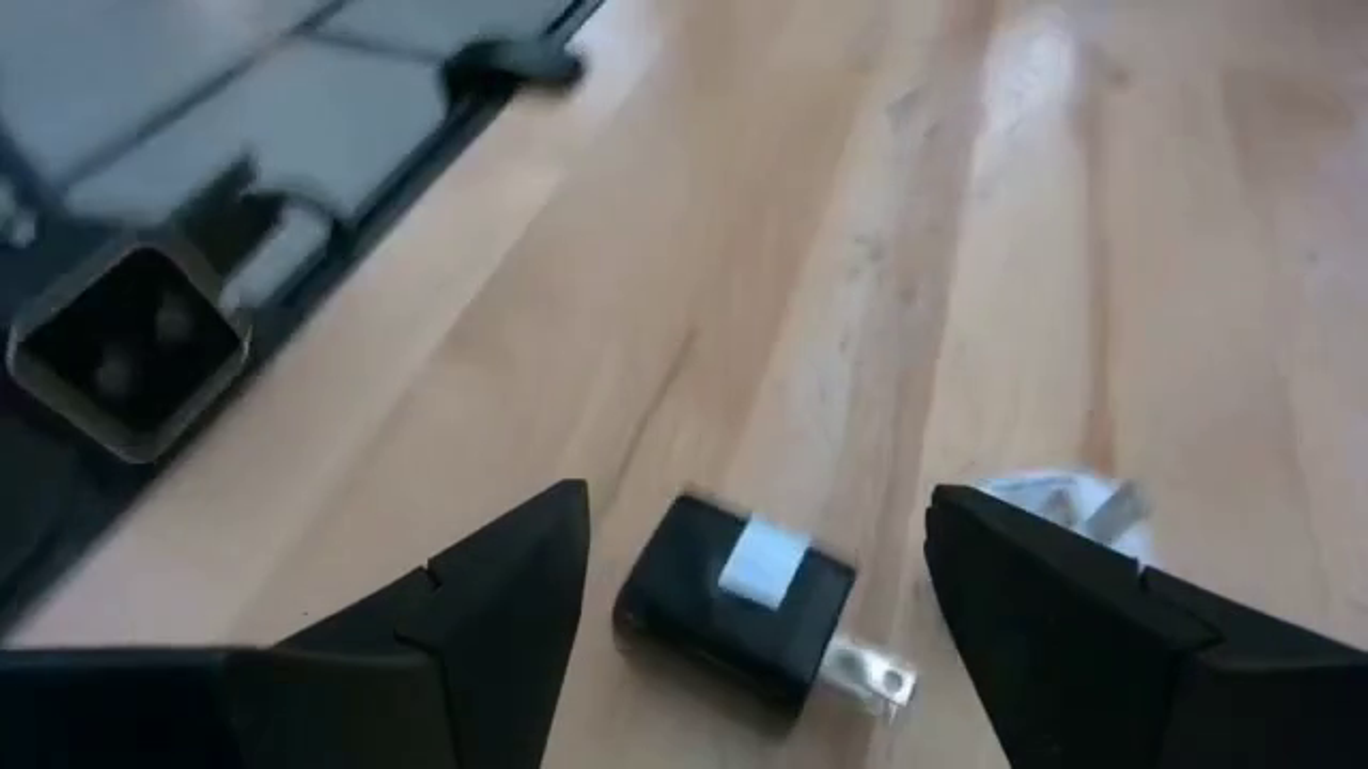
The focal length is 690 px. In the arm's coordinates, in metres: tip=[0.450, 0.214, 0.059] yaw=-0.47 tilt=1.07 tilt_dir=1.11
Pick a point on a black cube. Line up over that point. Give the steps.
Black cube: pixel (736, 603)
Spot straight below the gripper: (746, 578)
Offset right in the image ≈ -0.002 m
Offset up in the image ≈ -0.004 m
Image right, in the arm's axes = (cos(yaw), sin(yaw)) = (cos(-0.47), sin(-0.47)) = (0.892, -0.453)
Image up, in the arm's axes = (-sin(yaw), cos(yaw)) = (0.453, 0.892)
Move = offset right × image right + offset up × image up = -0.002 × (0.892, -0.453) + (-0.004) × (0.453, 0.892) = (-0.004, -0.003) m
New position = tip + move = (0.450, 0.214) + (-0.004, -0.003) = (0.446, 0.211) m
Distance to move = √((-0.004)² + (-0.003)²) = 0.005 m
Lined up to begin with (within 0.02 m)? 0.005 < 0.02, so yes
